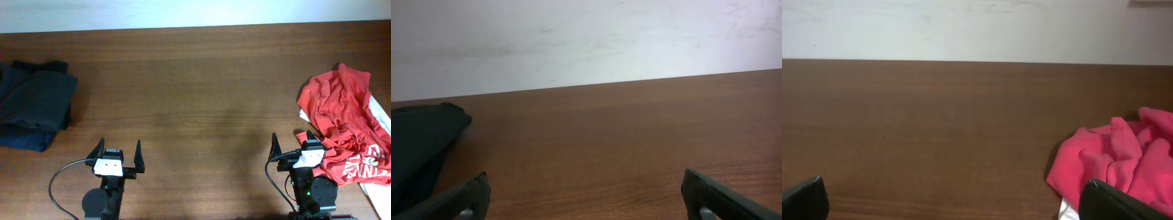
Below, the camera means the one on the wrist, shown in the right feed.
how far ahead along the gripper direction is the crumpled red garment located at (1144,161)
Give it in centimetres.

16.1 cm

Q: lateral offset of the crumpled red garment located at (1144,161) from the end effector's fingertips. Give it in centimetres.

right by 20.4 cm

